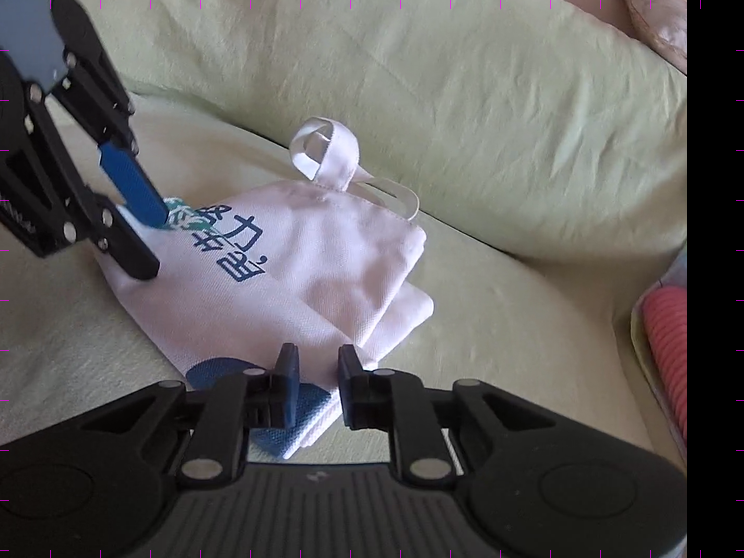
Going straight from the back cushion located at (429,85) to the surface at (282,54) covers 253 millimetres.
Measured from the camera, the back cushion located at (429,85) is 557 millimetres away.
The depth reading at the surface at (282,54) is 577 millimetres.
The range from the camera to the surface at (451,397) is 81 millimetres.
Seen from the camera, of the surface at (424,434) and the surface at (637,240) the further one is the surface at (637,240).
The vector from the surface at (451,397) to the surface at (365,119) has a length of 595 millimetres.
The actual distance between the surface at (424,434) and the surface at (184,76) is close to 759 millimetres.
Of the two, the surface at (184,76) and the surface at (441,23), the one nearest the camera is the surface at (441,23).
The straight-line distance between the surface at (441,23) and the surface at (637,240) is 487 millimetres.
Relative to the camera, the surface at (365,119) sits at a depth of 602 millimetres.
